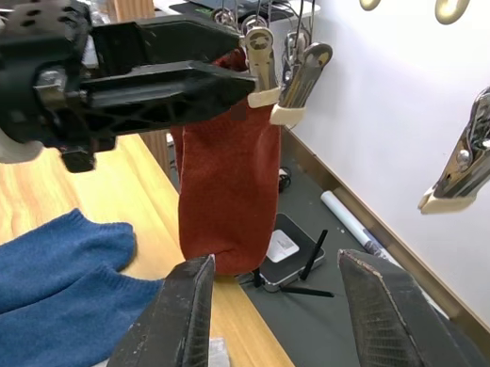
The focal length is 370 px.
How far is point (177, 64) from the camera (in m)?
0.147
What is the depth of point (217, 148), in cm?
28.3
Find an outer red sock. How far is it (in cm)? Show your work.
Pixel: (228, 198)
Endpoints: (181, 185), (277, 189)
Span in the image = sqrt((277 - 181)^2 + (189 - 185)^2) = 96 px
Real span ≈ 8.3 cm
Distance = focal length * real span / span in the image = 370 * 8.3 / 96 = 32.0 cm
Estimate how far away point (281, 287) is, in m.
1.045
